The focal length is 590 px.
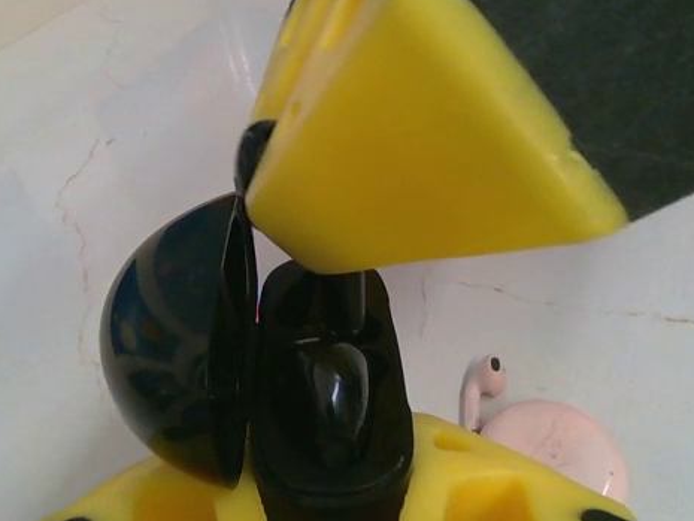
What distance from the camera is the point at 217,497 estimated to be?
0.216ft

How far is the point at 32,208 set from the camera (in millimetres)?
355

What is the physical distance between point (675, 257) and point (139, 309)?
0.277 m

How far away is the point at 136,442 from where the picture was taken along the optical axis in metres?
0.240

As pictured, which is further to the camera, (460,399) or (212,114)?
(212,114)

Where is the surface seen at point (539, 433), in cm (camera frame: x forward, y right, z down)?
(20.6, 6.6, 5.9)

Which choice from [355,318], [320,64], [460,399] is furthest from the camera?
[460,399]

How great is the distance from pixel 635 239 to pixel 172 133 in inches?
11.52

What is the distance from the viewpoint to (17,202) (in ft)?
1.180

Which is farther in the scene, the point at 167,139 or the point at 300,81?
the point at 167,139

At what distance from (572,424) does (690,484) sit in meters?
0.046

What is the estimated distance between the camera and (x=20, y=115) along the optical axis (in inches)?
17.19

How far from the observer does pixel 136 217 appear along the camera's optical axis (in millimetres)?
338

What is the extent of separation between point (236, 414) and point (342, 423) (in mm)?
13

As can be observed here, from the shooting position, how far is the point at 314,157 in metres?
0.061

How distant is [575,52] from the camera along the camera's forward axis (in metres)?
0.051

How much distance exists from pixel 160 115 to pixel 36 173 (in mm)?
93

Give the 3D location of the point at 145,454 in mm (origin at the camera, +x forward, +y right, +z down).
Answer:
(236, -81, 78)

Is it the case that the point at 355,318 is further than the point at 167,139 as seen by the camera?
No

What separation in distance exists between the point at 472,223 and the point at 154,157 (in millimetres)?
353

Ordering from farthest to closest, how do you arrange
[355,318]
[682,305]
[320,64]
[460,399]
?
[682,305] > [460,399] > [355,318] > [320,64]

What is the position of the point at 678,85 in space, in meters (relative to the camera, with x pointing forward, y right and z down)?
(0.054, 0.031, -0.016)

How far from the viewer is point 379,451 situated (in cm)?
7.0
